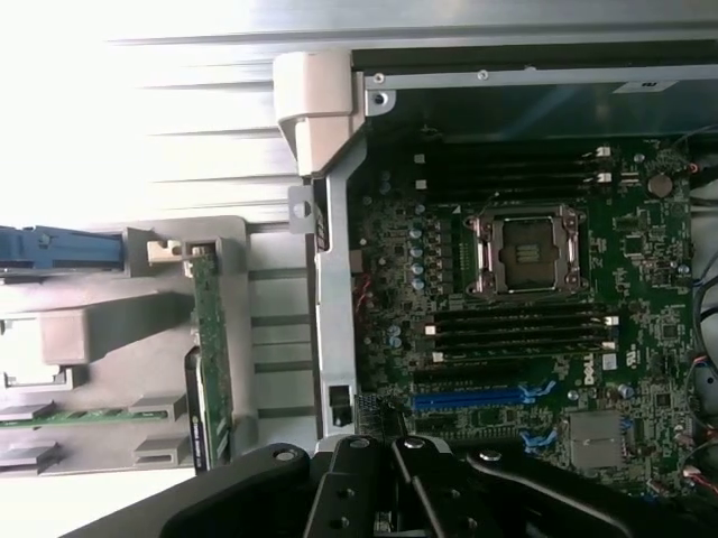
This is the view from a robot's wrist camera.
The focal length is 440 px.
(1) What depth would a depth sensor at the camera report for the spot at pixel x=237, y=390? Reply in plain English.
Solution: The distance between the camera and the spot at pixel x=237, y=390 comes out to 0.373 m.
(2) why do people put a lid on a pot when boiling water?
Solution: It traps heat so the water boils faster.
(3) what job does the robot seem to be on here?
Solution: assembling or disassembling a desktop computer
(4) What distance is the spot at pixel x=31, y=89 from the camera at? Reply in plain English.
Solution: Relative to the camera, the spot at pixel x=31, y=89 sits at a depth of 0.368 m.
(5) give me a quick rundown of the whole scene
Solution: An open computer chassis with a green circuit board sits on the right, with black gripper fingers reaching in from the bottom. On the left, a grey tray holds several parts, including a blue piece and some green circuit sticks. The surface underneath is ribbed metal, and the upper left is washed out by bright light.
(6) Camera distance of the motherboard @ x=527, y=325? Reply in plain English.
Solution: Seen from the camera, the motherboard @ x=527, y=325 lies at a depth of 0.361 m.
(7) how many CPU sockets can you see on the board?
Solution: There is one CPU socket.
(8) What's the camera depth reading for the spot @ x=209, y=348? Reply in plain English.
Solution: The spot @ x=209, y=348 has a depth from the camera of 0.306 m.
